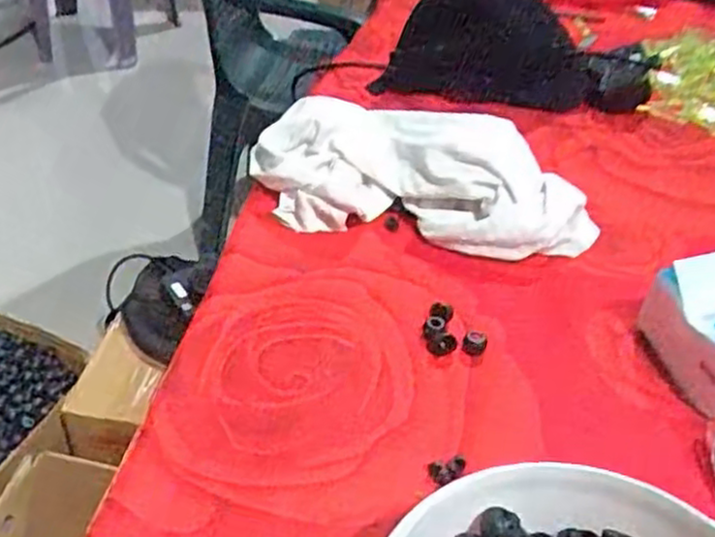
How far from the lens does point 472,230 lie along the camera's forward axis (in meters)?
0.529

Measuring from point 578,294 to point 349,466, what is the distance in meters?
0.208

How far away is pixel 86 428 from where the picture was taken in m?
0.764

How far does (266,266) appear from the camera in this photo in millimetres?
520

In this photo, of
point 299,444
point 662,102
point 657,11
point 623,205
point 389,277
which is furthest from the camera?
point 657,11

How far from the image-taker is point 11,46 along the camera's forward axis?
70.86 inches

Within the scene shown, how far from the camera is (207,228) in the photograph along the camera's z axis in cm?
123.1

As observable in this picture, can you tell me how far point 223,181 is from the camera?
121.8 cm

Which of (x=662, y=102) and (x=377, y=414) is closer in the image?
(x=377, y=414)

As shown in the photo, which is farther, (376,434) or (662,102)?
(662,102)

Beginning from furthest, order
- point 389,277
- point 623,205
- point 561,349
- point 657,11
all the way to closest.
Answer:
point 657,11
point 623,205
point 389,277
point 561,349

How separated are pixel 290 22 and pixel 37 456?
0.717 metres

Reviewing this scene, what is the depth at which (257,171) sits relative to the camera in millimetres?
579

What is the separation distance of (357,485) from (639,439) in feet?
0.531

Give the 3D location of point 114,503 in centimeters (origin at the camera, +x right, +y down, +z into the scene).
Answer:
(-12.1, 11.7, 36.7)

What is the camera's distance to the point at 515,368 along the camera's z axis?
451 millimetres

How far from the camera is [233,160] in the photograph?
1198 millimetres

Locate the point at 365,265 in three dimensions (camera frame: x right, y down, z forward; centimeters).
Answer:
(0.6, -0.2, 52.5)

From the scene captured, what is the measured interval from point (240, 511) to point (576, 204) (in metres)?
0.326

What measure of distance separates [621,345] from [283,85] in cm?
72.6

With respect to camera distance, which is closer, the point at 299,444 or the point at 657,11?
the point at 299,444

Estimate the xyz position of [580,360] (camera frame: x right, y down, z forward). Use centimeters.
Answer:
(13.8, 5.7, 45.5)

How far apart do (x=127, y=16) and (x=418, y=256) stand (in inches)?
64.55
